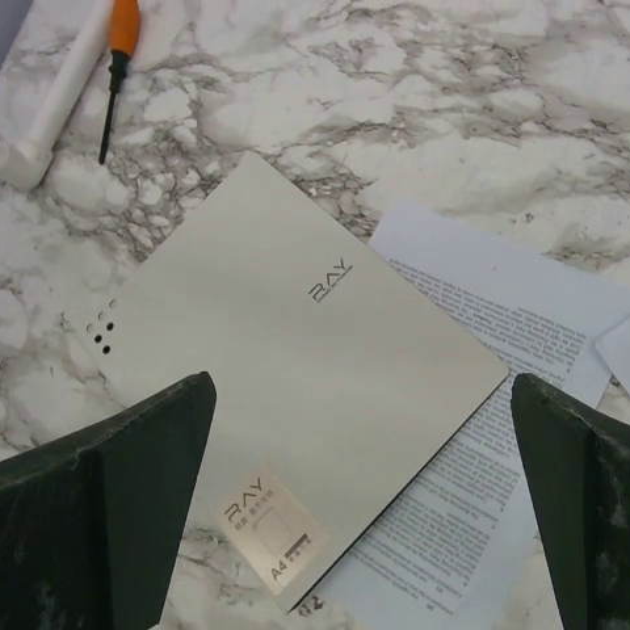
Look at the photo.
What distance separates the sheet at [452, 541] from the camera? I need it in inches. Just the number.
14
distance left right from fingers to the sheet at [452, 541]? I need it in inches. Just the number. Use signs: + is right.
2
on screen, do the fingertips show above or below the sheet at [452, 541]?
above
